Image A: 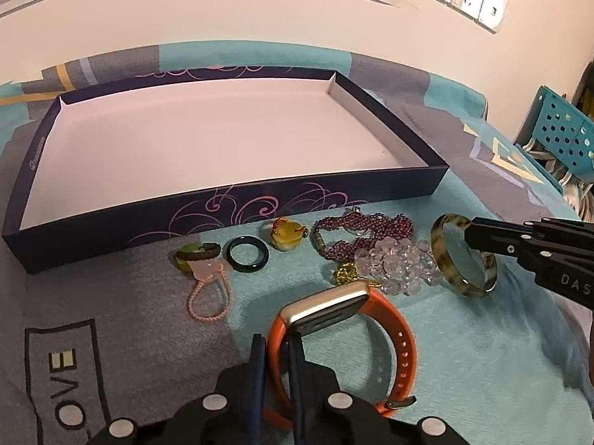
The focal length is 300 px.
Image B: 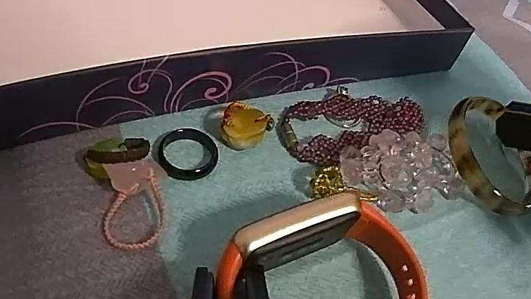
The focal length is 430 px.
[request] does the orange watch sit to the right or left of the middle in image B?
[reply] right
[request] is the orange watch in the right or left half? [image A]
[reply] right
